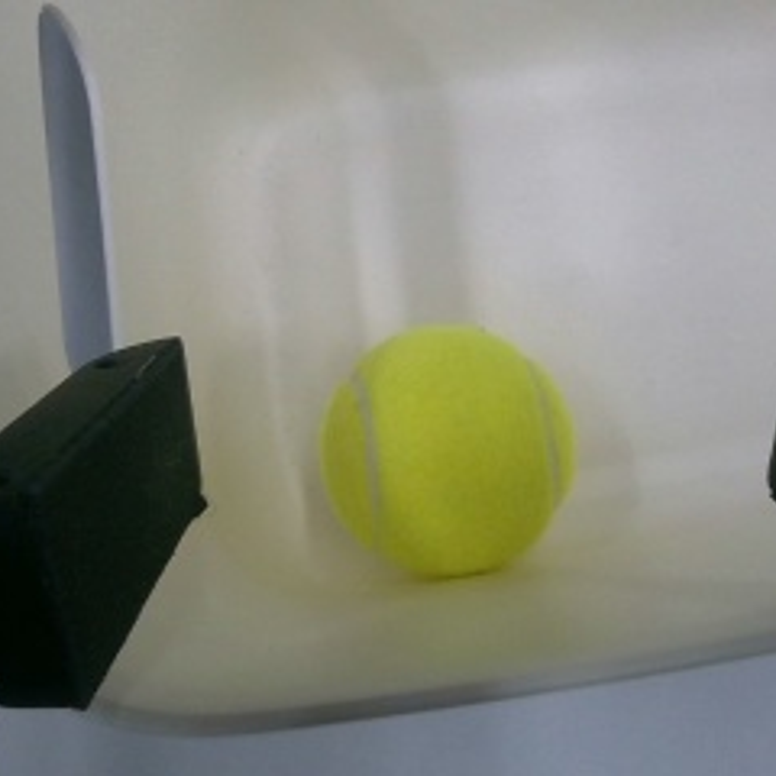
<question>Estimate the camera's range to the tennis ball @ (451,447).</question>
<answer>about 17.0 centimeters</answer>
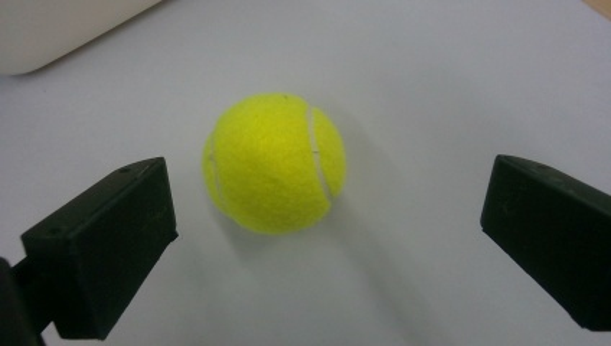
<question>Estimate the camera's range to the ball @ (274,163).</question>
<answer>about 12.6 centimeters</answer>
